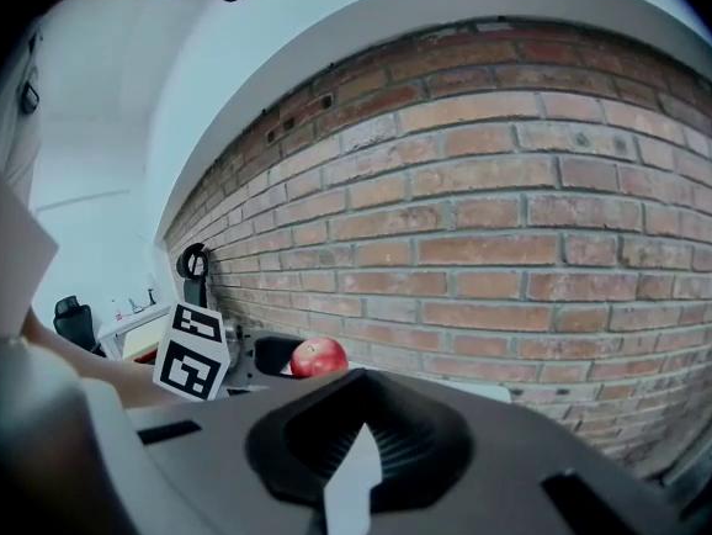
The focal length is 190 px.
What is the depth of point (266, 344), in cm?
23.8
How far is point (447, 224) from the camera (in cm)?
28.1
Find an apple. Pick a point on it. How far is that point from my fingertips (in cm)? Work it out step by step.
Where the fingertips would meet: at (365, 368), depth: about 10.7 cm
Apple: at (319, 356), depth: about 22.1 cm
Forward = object depth - fingertip depth = 22.1 - 10.7 = 11.4 cm
Right of the fingertips: about -6.6 cm
Down from the fingertips: about 4.3 cm
Total distance = sqrt(forward^2 + right^2 + down^2) = sqrt(11.4^2 + (-6.6)^2 + 4.3^2) = 13.9 cm
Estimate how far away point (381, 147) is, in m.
0.287
